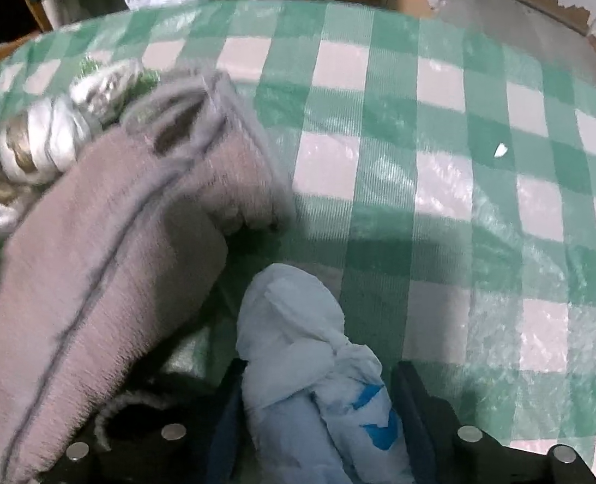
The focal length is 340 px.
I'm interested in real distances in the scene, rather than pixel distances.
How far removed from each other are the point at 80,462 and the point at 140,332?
0.046 meters

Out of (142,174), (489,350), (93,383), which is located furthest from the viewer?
(489,350)

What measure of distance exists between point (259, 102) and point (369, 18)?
93 mm

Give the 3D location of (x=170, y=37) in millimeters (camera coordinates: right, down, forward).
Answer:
(-89, -143, 189)

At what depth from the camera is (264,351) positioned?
102 millimetres

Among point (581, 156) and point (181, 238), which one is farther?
point (581, 156)

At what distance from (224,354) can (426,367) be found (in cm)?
8.6

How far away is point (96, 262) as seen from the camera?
96mm

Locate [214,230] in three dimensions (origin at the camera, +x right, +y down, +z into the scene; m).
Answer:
(-0.028, -0.004, 0.110)

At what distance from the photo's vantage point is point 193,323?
13.8 cm

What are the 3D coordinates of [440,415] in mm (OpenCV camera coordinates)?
(38, 46, 75)

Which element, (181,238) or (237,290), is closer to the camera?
(181,238)

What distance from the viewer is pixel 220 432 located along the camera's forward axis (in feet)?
0.248

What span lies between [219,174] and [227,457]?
0.084 m

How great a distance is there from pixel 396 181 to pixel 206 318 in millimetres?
108

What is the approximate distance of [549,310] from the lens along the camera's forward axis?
0.129 meters

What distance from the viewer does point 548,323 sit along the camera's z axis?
12.7 cm

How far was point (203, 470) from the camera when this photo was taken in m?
0.060

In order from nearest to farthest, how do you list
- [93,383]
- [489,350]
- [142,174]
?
[93,383] < [142,174] < [489,350]

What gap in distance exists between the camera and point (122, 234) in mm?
98

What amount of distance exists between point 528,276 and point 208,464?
0.157m

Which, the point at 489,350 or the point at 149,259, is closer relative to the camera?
the point at 149,259

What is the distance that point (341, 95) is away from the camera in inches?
6.78
